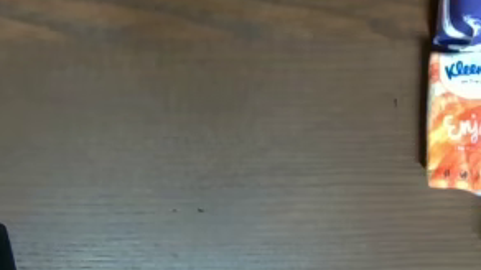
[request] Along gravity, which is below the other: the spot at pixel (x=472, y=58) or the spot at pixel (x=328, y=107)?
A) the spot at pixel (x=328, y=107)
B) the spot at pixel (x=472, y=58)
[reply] A) the spot at pixel (x=328, y=107)
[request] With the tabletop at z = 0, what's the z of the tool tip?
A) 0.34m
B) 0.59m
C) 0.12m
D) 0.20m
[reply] D) 0.20m
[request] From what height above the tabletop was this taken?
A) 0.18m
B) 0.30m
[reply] B) 0.30m
